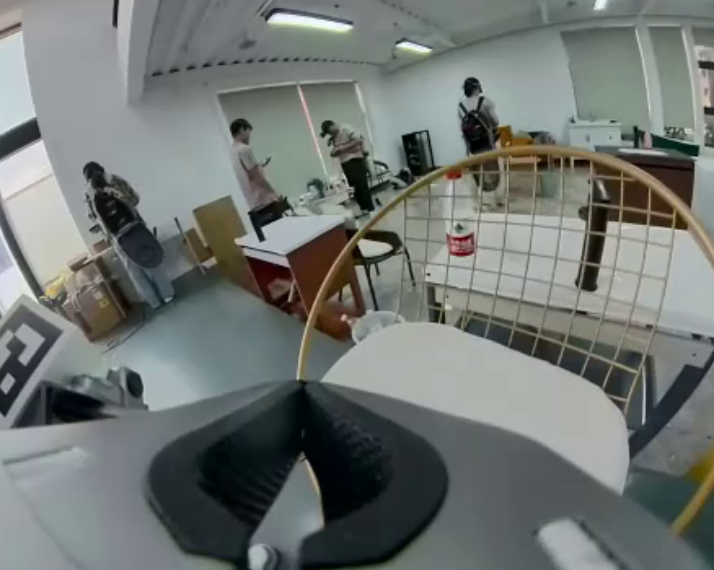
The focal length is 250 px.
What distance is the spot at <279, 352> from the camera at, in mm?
1159mm
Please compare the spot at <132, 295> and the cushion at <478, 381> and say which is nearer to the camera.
The cushion at <478, 381>
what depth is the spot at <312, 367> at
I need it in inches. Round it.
40in
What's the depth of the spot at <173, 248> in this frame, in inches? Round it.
101in
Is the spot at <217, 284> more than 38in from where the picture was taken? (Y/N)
Y
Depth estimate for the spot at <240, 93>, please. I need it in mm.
2926mm
